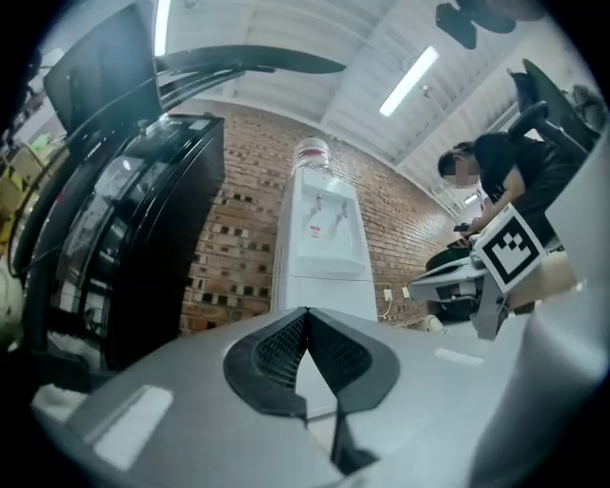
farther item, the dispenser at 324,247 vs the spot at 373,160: the spot at 373,160
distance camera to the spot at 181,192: 14.5 inches
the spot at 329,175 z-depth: 22.6 inches
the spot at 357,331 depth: 2.8 inches
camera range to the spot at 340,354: 2.8 inches
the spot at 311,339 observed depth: 3.8 inches
